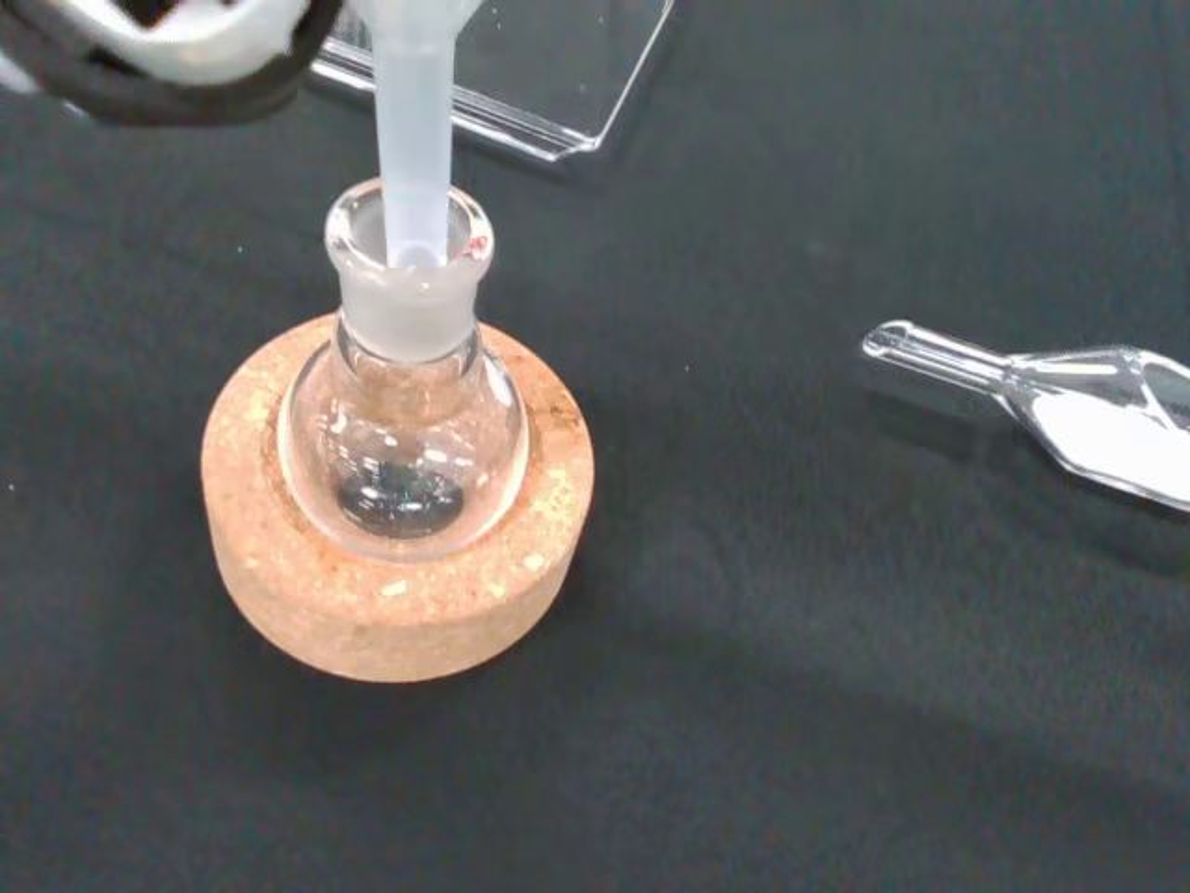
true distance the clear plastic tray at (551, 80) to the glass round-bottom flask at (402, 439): 18.1 cm
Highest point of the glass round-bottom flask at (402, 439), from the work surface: 9.2 cm
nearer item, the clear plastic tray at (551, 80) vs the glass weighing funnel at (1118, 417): The glass weighing funnel
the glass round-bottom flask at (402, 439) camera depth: 21.3 cm
